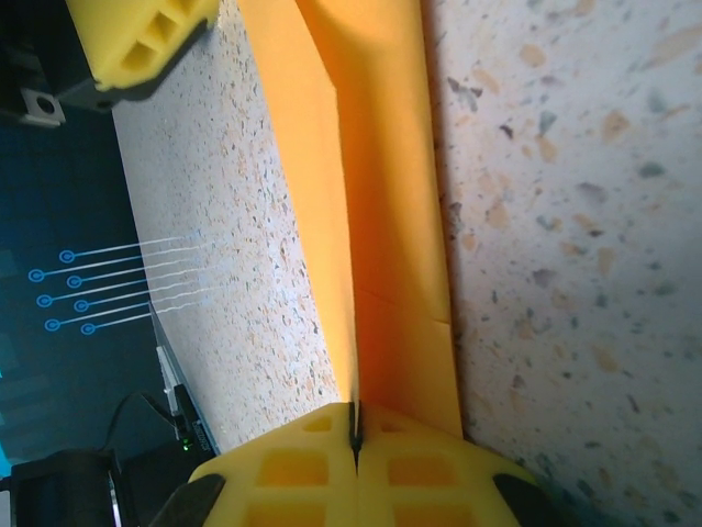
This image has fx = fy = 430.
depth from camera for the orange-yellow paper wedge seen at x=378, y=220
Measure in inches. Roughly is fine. Somewhere near 3 inches.
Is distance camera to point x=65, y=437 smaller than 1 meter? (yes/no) yes
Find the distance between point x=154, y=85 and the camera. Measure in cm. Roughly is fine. Somewhere near 14 centimeters.
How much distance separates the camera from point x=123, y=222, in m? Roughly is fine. Looks like 0.59 meters.
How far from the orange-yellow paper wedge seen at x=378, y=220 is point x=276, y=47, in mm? Roughly 47 millimeters.
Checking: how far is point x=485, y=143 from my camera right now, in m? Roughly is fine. Close to 0.06 meters.
